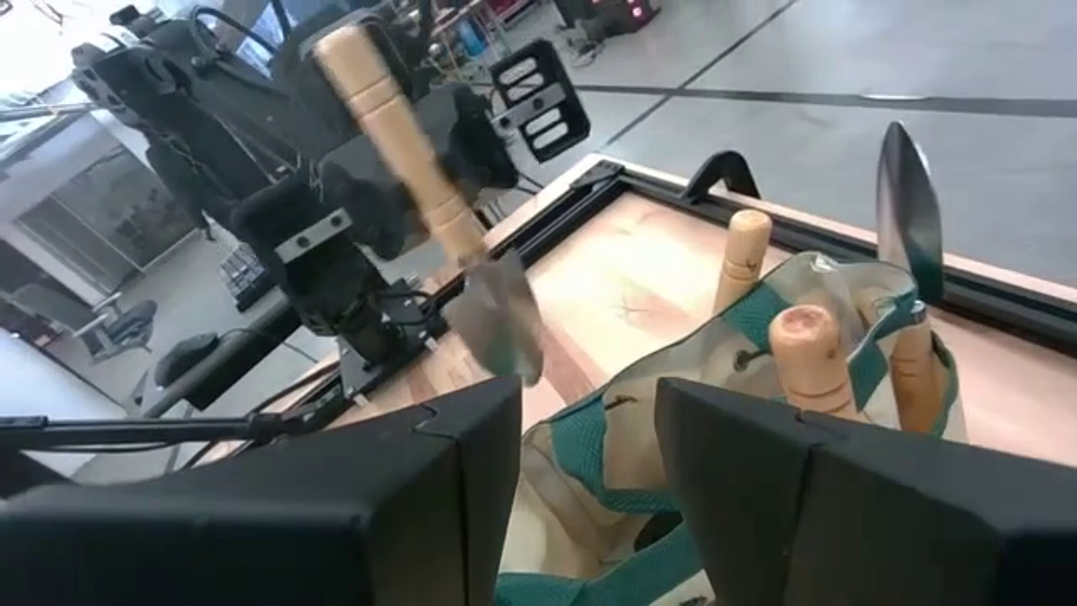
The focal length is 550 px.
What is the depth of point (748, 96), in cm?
261.3
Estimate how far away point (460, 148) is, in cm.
22.8
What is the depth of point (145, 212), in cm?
429.9
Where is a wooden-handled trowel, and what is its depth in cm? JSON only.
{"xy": [492, 313], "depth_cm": 23.8}
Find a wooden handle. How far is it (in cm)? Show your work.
Location: (349, 58)
Edges: (332, 32), (475, 257)
Apparent size = sqrt((475 - 332)^2 + (257 - 32)^2) = 267 px
True size ≈ 9.8 cm
Depth = focal length * true size / apparent size = 550 * 9.8 / 267 = 20.2 cm
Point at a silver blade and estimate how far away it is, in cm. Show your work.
Location: (906, 201)
Edges: (877, 214), (938, 210)
Apparent size = sqrt((938 - 877)^2 + (214 - 210)^2) = 61 px
True size ≈ 2.3 cm
Depth = focal length * true size / apparent size = 550 * 2.3 / 61 = 20.7 cm
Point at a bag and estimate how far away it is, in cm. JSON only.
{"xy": [581, 558], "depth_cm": 26.5}
